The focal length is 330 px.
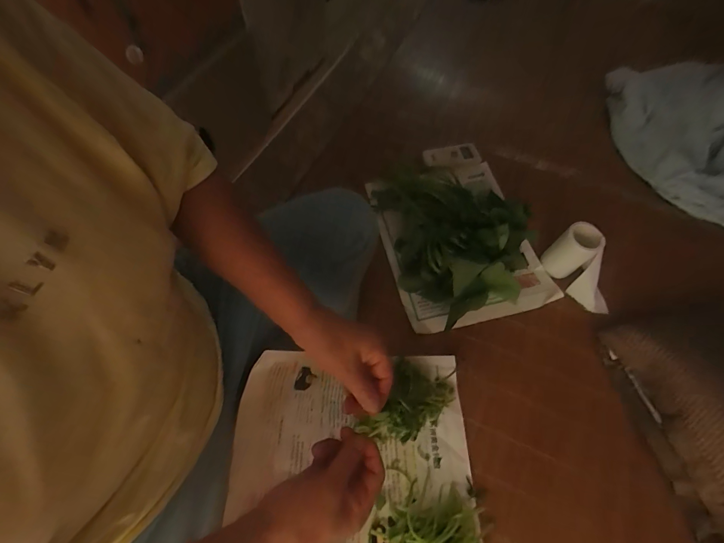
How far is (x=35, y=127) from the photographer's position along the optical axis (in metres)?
0.190

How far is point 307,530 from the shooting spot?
0.899 feet

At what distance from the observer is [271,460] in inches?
16.03

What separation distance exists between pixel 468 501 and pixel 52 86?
584 millimetres

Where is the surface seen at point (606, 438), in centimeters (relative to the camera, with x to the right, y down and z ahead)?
(35.6, 24.3, 48.6)

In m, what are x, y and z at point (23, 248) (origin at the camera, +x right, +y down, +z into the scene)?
(-0.186, -0.012, 0.184)

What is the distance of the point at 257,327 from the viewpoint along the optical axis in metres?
0.520

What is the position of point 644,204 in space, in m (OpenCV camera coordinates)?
(0.610, -0.145, 0.722)

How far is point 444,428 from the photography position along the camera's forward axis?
1.610 feet

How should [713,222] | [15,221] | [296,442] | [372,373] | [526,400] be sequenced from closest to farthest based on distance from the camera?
[15,221] < [372,373] < [296,442] < [526,400] < [713,222]

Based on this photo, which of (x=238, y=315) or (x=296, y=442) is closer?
(x=296, y=442)

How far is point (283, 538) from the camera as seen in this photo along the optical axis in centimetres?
27.1

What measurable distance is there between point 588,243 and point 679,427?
0.299 meters

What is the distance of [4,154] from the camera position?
178 millimetres

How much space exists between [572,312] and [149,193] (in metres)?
0.652

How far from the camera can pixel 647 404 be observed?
52.0 centimetres

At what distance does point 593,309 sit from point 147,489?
685mm

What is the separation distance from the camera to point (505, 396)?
1.671 feet

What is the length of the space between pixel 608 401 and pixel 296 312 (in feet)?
1.652

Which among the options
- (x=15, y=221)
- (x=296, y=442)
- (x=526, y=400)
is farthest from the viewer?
(x=526, y=400)

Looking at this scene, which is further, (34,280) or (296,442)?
(296,442)

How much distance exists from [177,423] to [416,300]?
1.266 feet

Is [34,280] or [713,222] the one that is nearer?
[34,280]
